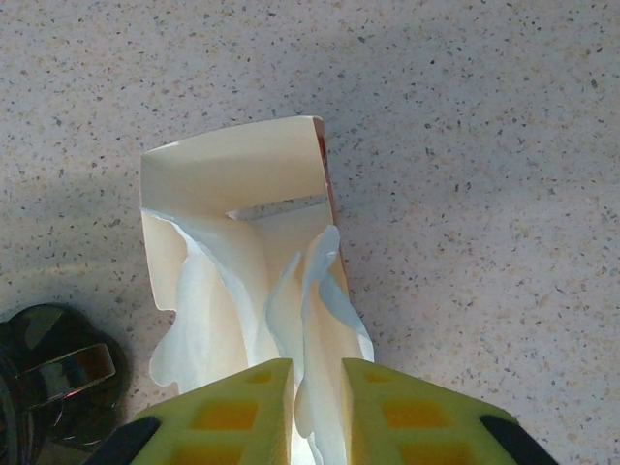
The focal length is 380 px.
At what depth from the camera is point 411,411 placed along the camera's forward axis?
7.0 cm

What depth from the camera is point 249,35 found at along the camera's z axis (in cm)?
23.0

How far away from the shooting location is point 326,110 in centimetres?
22.2

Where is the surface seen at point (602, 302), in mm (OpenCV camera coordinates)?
(155, 35, 200)

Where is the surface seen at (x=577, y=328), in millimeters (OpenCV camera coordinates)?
(141, 49, 199)

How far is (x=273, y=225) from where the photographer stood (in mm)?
212

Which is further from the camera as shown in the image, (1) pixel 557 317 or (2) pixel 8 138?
(2) pixel 8 138

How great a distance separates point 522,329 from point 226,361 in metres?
0.161

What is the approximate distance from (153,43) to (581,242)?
0.905 feet

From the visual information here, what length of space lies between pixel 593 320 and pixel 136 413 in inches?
9.84

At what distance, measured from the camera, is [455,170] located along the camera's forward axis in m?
0.213

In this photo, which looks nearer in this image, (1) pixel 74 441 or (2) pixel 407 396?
(2) pixel 407 396

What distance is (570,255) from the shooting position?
0.670 ft

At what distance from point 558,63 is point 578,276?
124 mm

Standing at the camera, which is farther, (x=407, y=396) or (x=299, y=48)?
(x=299, y=48)

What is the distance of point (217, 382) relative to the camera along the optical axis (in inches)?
3.02

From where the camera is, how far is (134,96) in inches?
8.99
